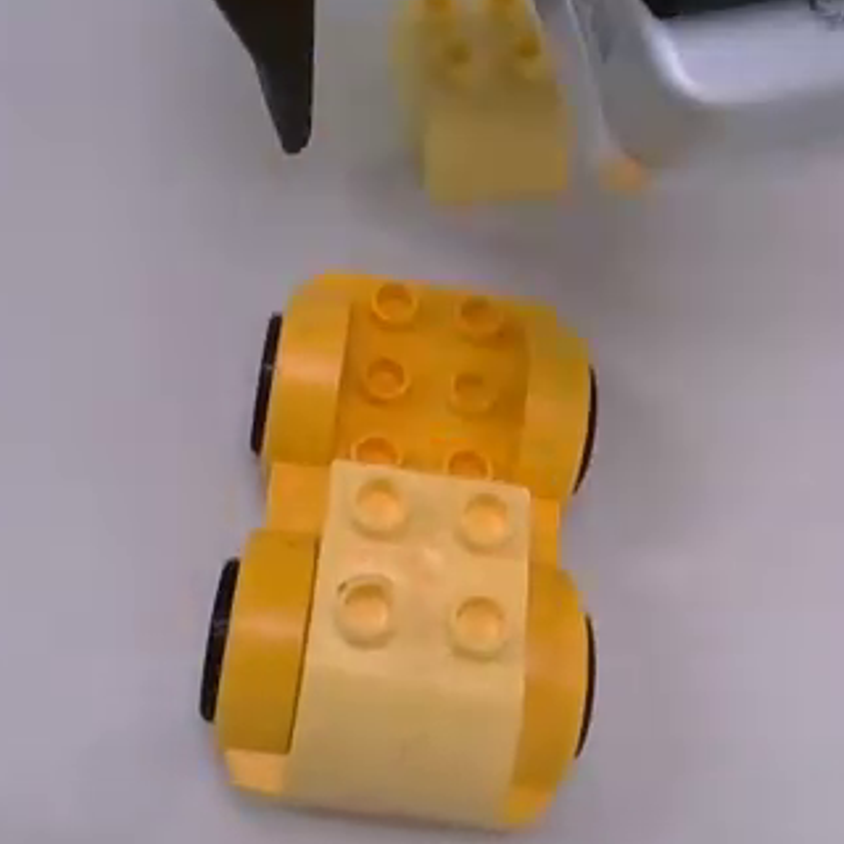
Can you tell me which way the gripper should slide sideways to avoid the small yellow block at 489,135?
left

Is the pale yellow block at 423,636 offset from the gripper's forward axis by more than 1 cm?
yes

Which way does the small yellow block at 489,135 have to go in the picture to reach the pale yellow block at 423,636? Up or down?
down

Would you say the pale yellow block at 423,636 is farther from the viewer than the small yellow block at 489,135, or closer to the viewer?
closer

